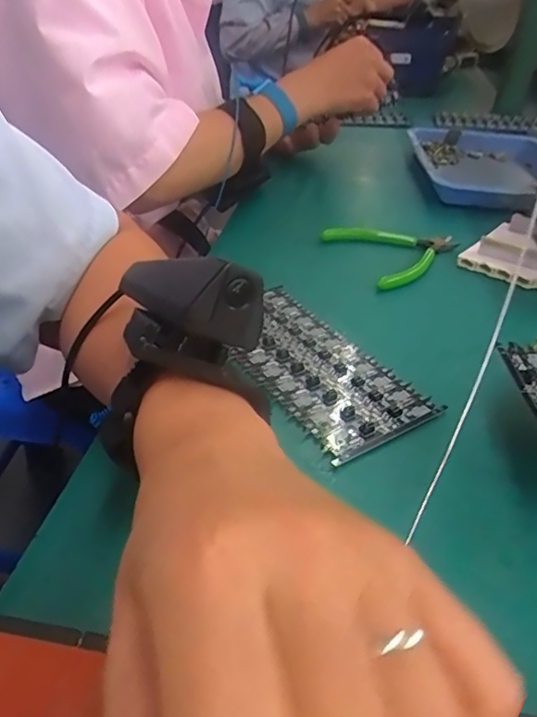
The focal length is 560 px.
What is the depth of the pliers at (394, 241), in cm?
48.3
